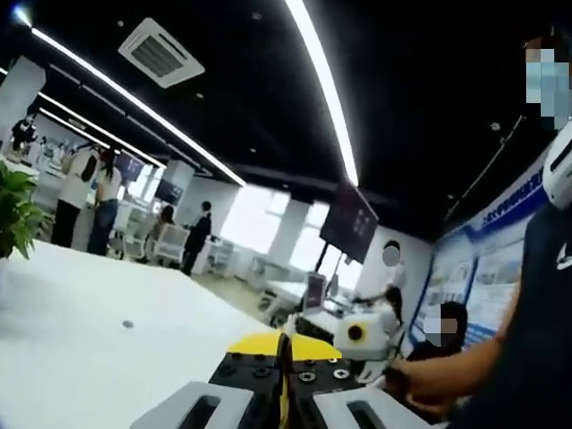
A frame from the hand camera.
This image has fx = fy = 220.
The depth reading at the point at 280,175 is 456 cm.
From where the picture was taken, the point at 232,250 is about 467 cm away.
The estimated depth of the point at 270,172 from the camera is 462 cm.
